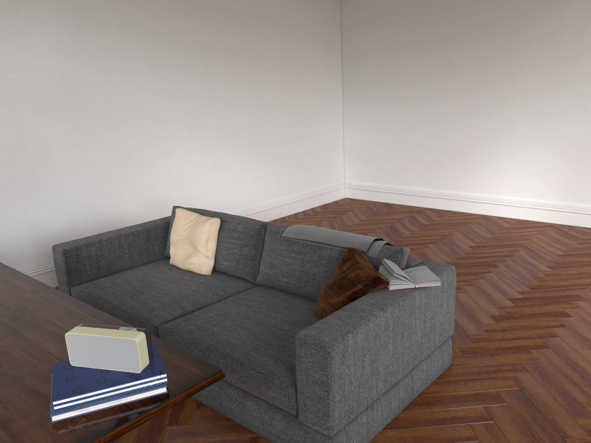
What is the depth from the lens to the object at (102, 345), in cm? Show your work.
Opposite edges: (66, 344), (147, 351)
Physical size parallel to the image plane ≈ 27.7 cm
Apparent size = √((147 - 66)² + (351 - 344)²) = 81 px
Focal length ≈ 510 px
Distance from the camera = focal length · physical size / apparent size = 510 · 27.7 / 81 = 174.4 cm
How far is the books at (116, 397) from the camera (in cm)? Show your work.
Opposite edges: (50, 412), (166, 388)
Physical size parallel to the image plane ≈ 39.7 cm
Apparent size = √((166 - 50)² + (412 - 388)²) = 118 px
Distance from the camera = focal length · physical size / apparent size = 510 · 39.7 / 118 = 171.6 cm
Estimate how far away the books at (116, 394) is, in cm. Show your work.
Opposite edges: (51, 407), (166, 383)
Physical size parallel to the image plane ≈ 39.4 cm
Apparent size = √((166 - 51)² + (407 - 383)²) = 117 px
Distance from the camera = focal length · physical size / apparent size = 510 · 39.4 / 117 = 171.7 cm
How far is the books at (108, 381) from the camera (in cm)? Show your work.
Opposite edges: (51, 388), (162, 360)
Physical size parallel to the image plane ≈ 38.4 cm
Apparent size = √((162 - 51)² + (388 - 360)²) = 114 px
Distance from the camera = focal length · physical size / apparent size = 510 · 38.4 / 114 = 171.8 cm
